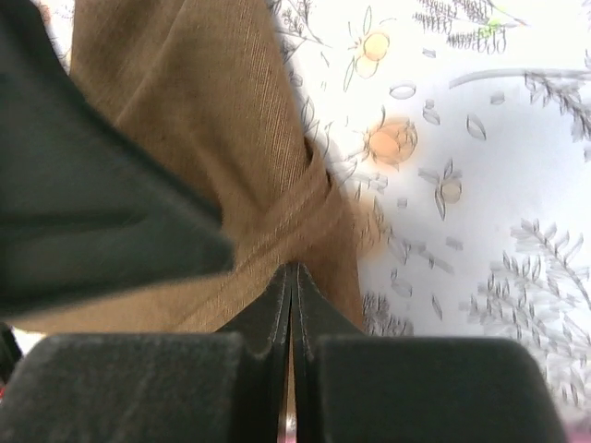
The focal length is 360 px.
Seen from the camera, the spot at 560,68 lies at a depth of 11.4 cm.
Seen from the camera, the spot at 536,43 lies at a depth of 11.6 cm.
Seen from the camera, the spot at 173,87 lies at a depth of 17.5 cm.
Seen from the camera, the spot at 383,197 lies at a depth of 14.9 cm.
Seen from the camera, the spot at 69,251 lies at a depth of 10.5 cm.
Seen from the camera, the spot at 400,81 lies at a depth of 13.9 cm.
